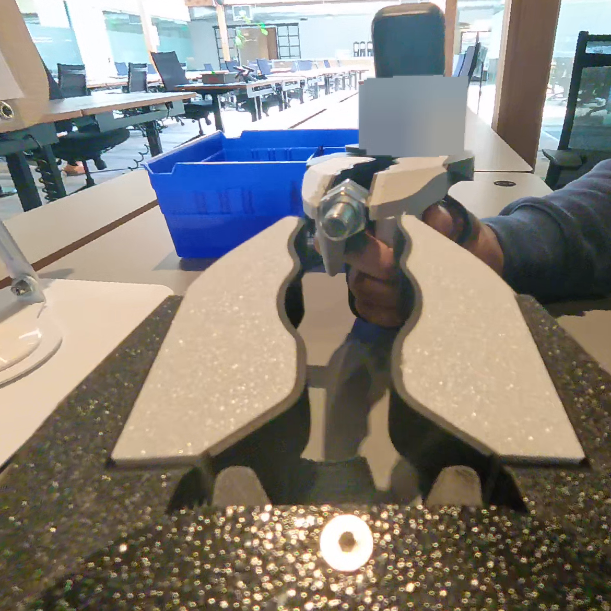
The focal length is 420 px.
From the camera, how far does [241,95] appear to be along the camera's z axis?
13.931 feet

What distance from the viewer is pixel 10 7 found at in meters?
0.348

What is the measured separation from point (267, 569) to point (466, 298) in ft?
0.204

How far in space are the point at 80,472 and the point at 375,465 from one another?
6.91 inches

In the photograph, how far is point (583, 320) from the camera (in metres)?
0.302

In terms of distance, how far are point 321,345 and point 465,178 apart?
0.155m

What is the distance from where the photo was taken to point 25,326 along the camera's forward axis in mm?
344

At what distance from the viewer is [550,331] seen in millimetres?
80

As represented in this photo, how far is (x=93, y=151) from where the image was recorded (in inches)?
106.91

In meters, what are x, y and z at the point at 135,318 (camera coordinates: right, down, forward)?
(-0.131, 0.006, 0.355)

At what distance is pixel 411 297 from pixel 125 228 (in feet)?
1.736

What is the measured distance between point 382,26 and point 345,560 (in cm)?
26.9

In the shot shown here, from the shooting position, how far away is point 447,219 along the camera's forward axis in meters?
0.193

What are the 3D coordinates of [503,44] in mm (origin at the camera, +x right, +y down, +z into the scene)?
(799, -1054, 1501)

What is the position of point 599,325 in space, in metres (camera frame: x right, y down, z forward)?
(0.221, 0.014, 0.295)

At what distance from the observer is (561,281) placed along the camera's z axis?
1.009ft

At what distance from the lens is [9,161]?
2230mm

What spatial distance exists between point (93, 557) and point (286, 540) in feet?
0.072
